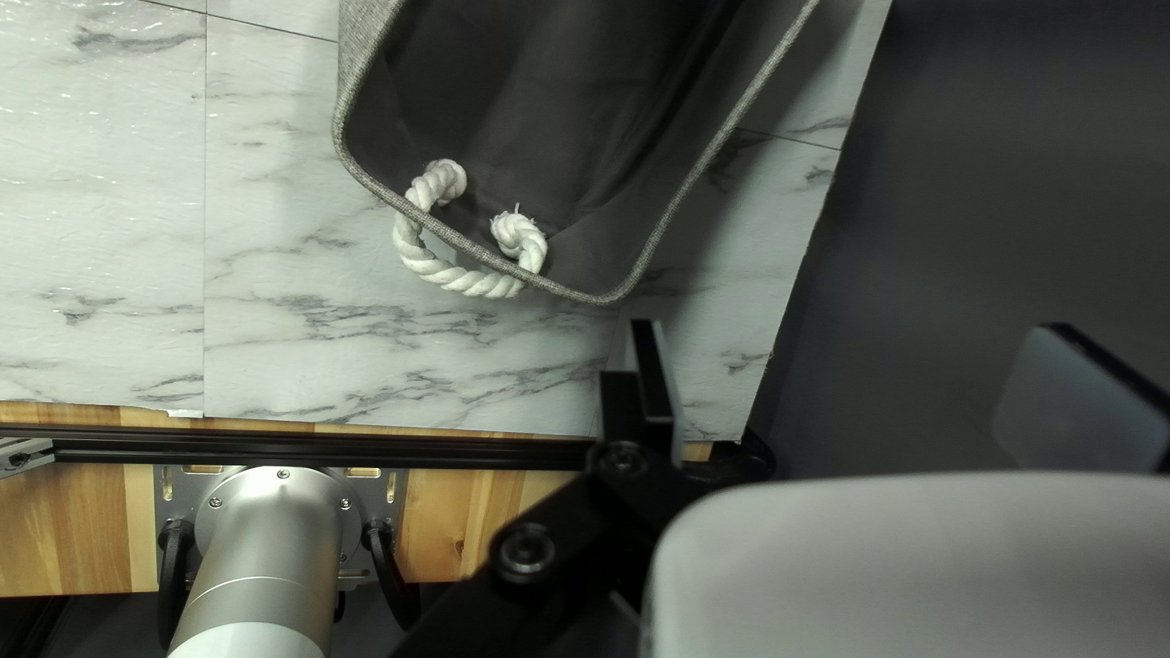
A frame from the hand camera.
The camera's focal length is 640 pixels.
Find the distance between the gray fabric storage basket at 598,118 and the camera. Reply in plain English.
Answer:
The camera is 457 mm from the gray fabric storage basket at 598,118.
